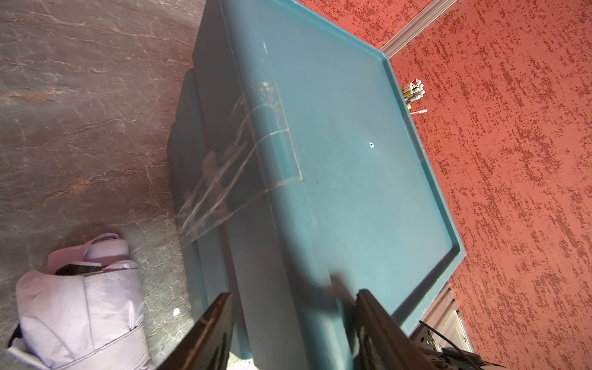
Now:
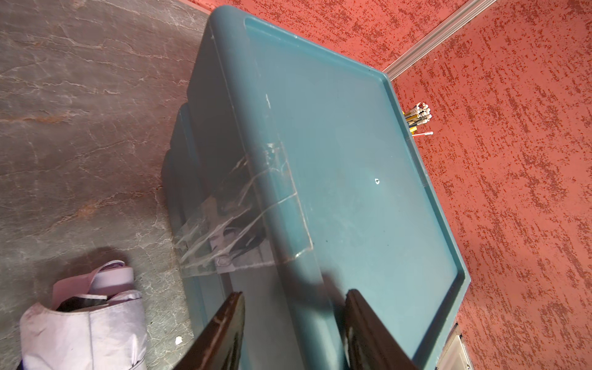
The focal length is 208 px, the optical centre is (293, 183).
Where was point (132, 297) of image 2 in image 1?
[127, 267]
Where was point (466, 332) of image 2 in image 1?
[462, 307]
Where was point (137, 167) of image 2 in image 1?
[128, 145]
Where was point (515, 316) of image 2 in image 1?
[510, 288]
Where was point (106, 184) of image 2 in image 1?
[97, 161]
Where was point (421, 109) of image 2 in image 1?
[414, 85]
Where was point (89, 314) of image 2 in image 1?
[83, 279]
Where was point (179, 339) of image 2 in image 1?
[177, 310]
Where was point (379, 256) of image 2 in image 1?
[364, 205]
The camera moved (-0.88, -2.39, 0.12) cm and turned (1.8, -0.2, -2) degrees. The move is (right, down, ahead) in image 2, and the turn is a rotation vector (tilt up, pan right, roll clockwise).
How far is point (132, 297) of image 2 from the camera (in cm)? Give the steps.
Match in image 1: (127, 267)
Lens distortion: small, but non-square pixels can throw off triangulation
Estimated depth ≈ 18.7 cm
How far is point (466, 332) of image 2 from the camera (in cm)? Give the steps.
Match in image 1: (462, 307)
Lens distortion: small, but non-square pixels can throw off triangulation
Estimated depth ≈ 59.9 cm
